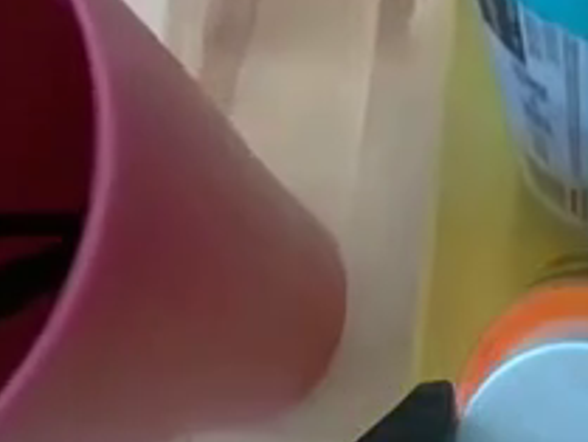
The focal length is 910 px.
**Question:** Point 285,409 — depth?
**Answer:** 21.0cm

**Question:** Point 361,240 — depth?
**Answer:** 21.8cm

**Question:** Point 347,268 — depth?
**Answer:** 21.8cm

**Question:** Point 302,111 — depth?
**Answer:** 22.8cm

